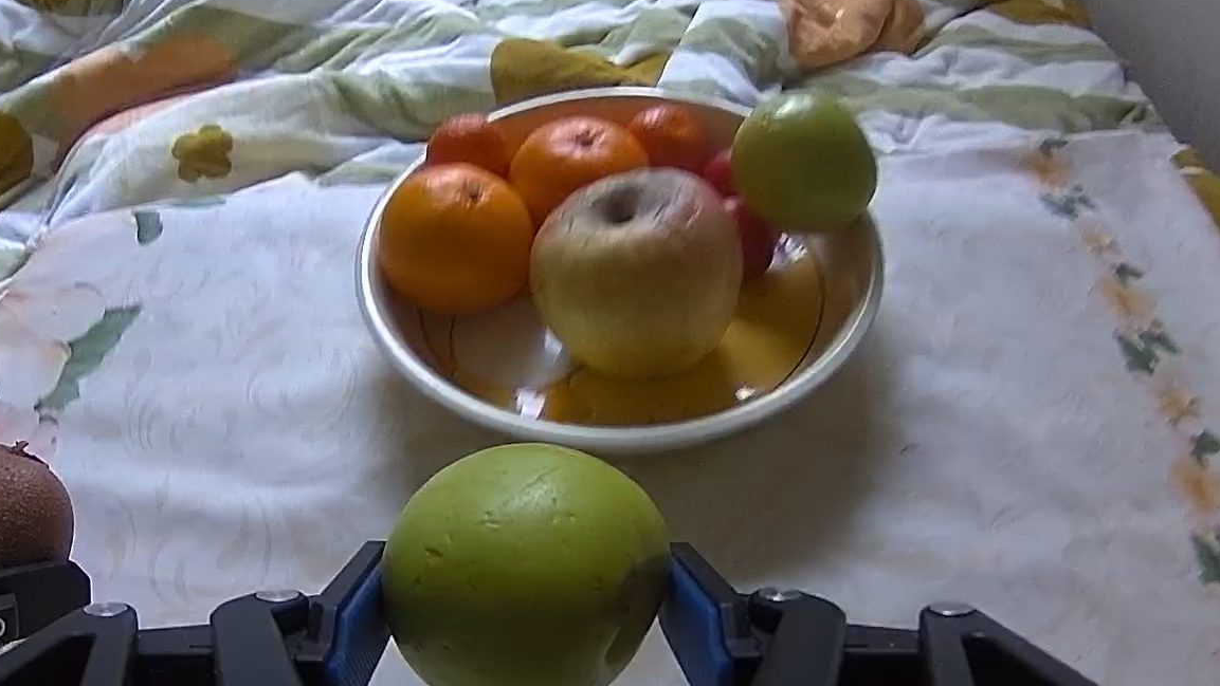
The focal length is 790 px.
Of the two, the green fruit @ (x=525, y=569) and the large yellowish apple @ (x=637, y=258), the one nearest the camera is the green fruit.
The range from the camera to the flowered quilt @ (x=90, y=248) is 37.9 cm.
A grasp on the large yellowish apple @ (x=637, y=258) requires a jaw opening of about 6.7 cm.
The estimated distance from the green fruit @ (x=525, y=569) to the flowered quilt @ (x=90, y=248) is 36.8 cm.
